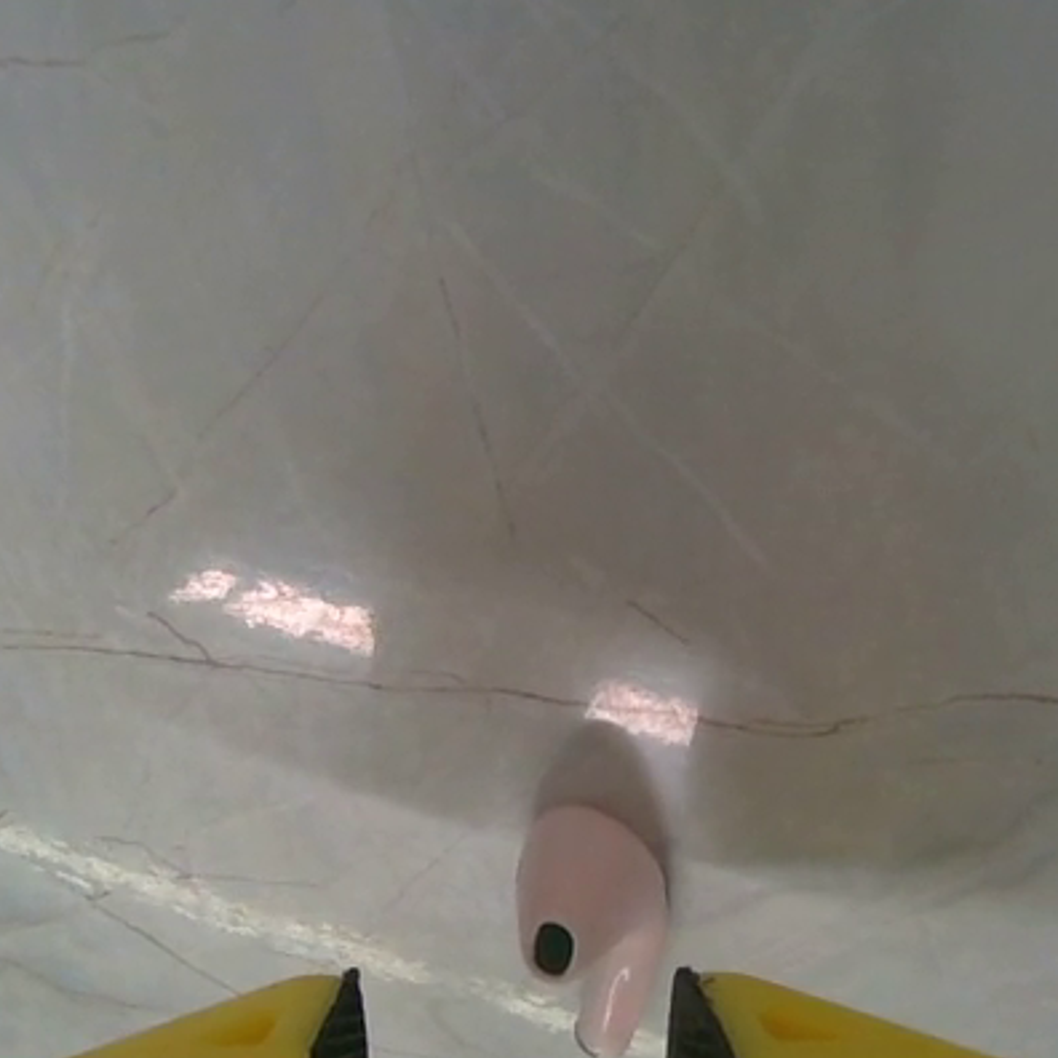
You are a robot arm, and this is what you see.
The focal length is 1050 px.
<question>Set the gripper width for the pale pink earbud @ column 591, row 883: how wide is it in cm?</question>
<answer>1.4cm</answer>
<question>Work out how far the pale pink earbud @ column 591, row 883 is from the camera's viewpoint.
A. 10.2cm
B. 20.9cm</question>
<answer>A.</answer>
